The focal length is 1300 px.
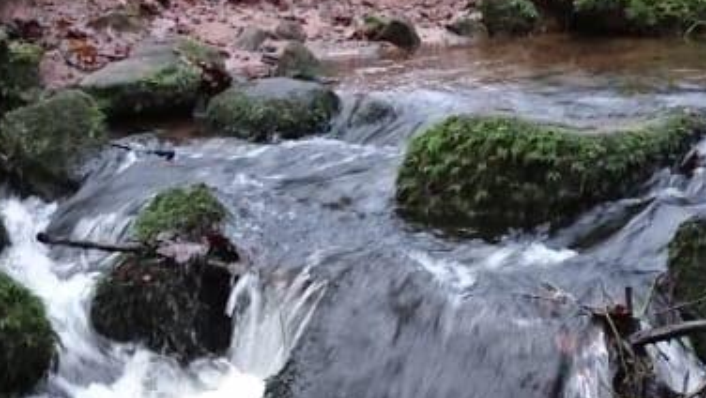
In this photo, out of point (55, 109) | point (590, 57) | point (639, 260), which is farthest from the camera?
point (590, 57)

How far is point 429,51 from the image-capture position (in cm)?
952

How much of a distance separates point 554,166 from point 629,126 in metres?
0.66

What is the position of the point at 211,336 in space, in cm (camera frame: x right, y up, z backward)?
(-65, -63, -594)

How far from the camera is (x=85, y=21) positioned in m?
9.17

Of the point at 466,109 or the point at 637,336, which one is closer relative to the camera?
the point at 637,336

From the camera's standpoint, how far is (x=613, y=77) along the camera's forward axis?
27.4 ft

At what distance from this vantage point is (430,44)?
9773 millimetres

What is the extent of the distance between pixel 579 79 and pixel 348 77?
4.99 ft

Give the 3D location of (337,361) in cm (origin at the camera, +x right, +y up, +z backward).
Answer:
(-7, -67, -541)

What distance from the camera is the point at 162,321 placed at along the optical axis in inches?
235

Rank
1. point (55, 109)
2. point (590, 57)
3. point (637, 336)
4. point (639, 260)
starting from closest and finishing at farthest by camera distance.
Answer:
1. point (637, 336)
2. point (639, 260)
3. point (55, 109)
4. point (590, 57)

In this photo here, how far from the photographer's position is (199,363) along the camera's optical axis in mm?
5881

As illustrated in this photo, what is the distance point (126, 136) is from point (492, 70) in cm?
253

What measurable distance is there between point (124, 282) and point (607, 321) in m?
2.35

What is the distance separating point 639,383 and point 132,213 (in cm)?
298

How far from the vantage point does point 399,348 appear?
537 centimetres

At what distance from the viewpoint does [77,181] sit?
23.9 ft

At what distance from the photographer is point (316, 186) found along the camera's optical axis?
6.92m

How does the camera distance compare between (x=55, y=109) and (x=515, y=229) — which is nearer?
(x=515, y=229)

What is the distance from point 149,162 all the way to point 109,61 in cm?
168

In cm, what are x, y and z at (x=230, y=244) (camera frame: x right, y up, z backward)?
(-58, -22, -617)
